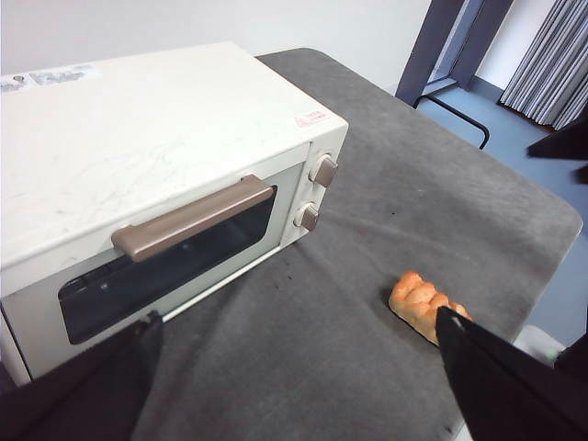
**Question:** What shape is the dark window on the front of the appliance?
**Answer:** It is a long, narrow rectangle.

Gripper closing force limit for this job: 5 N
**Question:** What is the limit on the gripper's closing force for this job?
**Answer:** The closing force limit is 5 N.

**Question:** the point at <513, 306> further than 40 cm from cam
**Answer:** yes

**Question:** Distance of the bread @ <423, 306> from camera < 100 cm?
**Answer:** yes

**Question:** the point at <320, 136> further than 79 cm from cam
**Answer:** no

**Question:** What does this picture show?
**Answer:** A white toaster oven with a brown handle and two knobs sits on a dark grey table, with a golden-brown braided bread lying nearby and dark blurry gripper parts at the edges.

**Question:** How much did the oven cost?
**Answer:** Can't tell from the photo.

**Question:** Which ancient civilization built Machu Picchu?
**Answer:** The Inca civilization built Machu Picchu.

